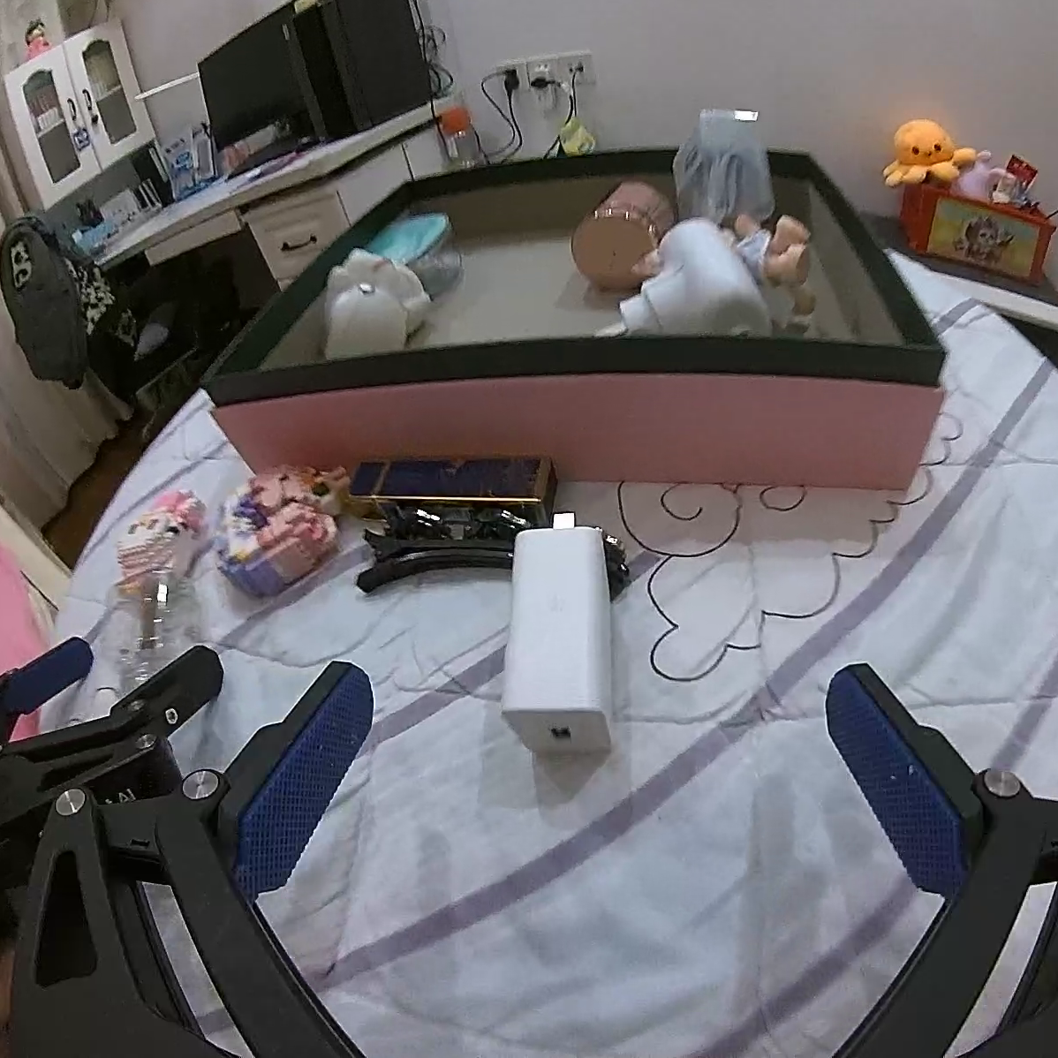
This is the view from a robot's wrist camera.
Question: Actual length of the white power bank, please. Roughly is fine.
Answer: approximately 2 inches

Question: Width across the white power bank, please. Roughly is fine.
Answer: approximately 1 inch

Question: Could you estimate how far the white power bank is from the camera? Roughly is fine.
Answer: approximately 5 inches

